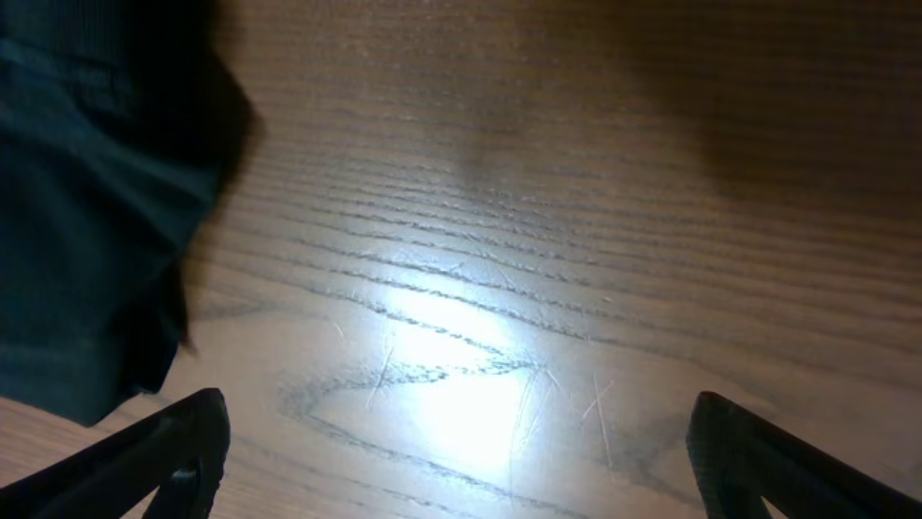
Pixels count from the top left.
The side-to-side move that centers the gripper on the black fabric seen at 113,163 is 122 millimetres to the left.
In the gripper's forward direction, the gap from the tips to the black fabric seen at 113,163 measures 90 millimetres.
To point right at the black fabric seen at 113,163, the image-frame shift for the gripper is up.
